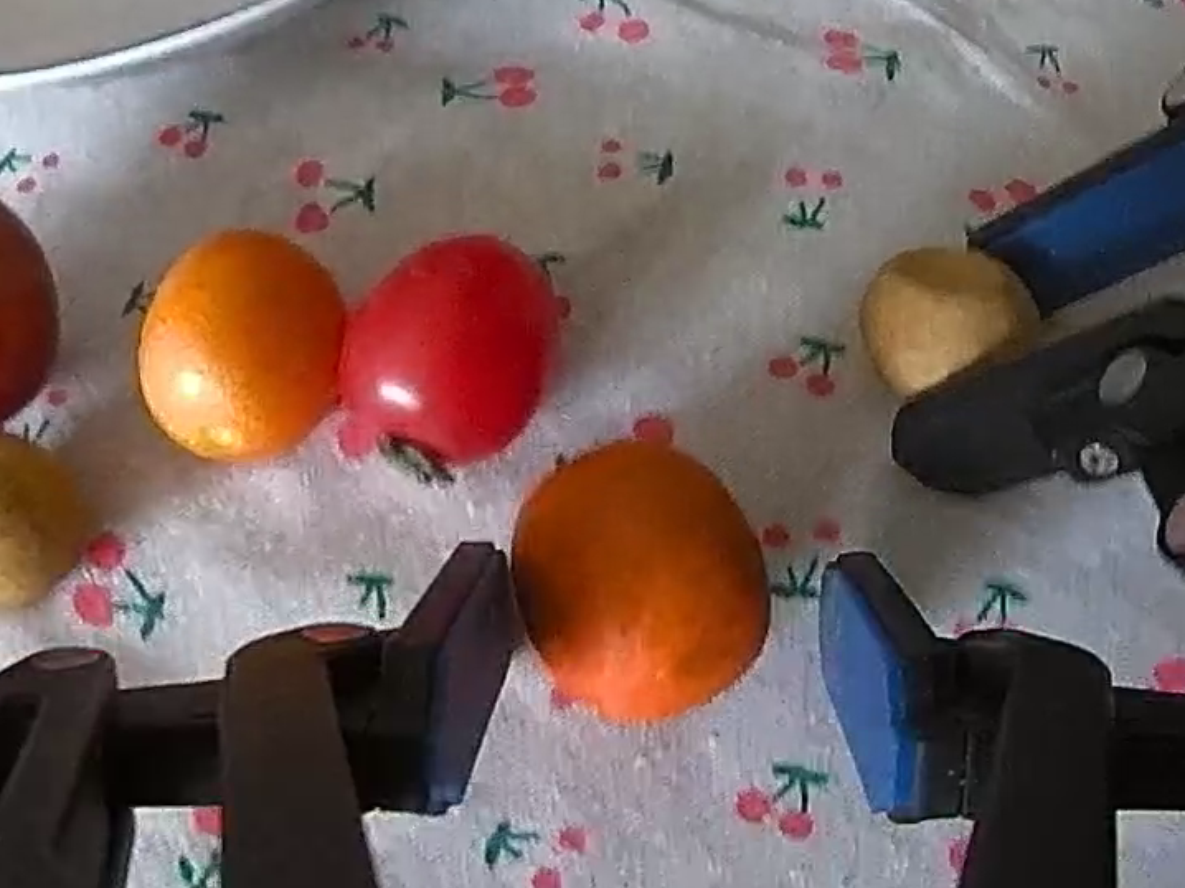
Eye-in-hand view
Does the small orange at pixel (634, 557) have a width larger than 60mm? Reply YES or NO. NO.
Does the dark red tomato at pixel (451, 347) have a width larger than 60mm? Reply YES or NO. NO.
how far away is the dark red tomato at pixel (451, 347) from the small orange at pixel (634, 557) 41mm.
